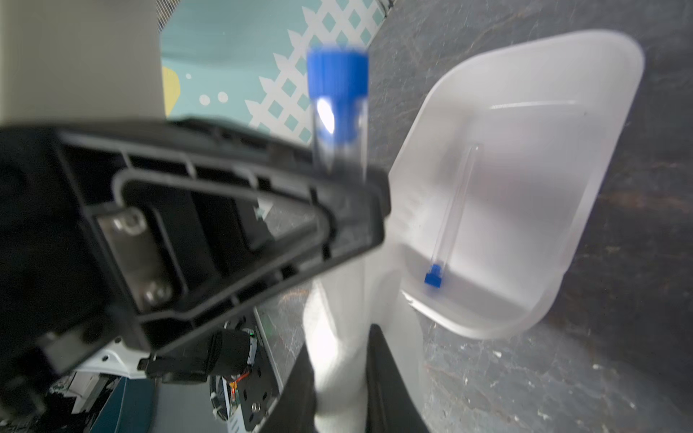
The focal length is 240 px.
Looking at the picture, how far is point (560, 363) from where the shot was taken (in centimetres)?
17.8

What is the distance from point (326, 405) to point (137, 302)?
61 millimetres

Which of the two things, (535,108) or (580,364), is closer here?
(580,364)

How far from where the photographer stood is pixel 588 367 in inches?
6.64

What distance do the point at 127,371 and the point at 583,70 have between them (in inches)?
21.92

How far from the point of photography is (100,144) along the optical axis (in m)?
0.06

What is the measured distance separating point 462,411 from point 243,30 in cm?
68.3

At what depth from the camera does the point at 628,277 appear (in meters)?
0.17

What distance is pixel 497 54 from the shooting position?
246 millimetres

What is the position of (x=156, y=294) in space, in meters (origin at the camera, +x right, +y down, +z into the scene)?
(-0.056, 0.024, 0.073)

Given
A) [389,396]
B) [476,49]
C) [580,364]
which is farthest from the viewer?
[476,49]

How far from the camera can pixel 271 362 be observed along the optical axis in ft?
1.25

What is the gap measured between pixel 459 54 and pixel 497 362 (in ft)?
1.26

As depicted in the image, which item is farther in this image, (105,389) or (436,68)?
(105,389)

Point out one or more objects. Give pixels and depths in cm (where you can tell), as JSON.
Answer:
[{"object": "translucent white plastic tray", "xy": [544, 169], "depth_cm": 23.4}, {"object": "white wiping cloth", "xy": [333, 330]}]

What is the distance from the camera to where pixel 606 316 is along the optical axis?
172 mm

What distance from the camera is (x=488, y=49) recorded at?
339 millimetres

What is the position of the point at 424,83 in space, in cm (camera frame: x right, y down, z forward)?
(13.9, -19.5, 40.1)
